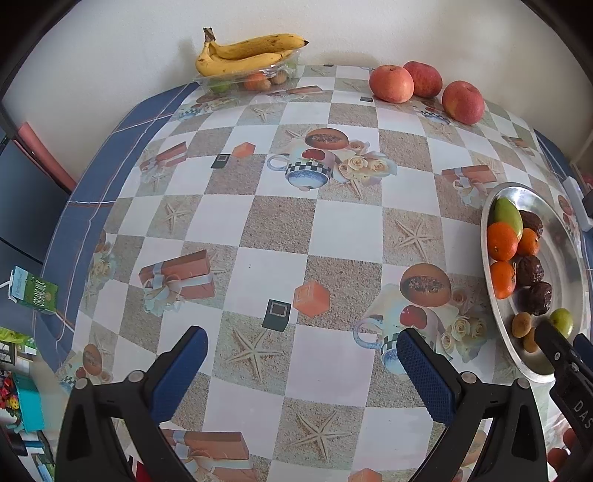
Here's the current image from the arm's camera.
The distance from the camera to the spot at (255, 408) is 0.16 metres.
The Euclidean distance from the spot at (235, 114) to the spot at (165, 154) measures 0.12 metres.
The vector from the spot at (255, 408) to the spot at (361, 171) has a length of 0.25 metres.
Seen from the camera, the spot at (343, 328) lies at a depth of 0.17 metres.
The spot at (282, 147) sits 0.25 metres from the camera.
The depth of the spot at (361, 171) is 0.23 metres.
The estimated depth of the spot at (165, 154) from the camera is 0.28 metres.
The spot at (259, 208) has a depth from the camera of 0.22 metres.
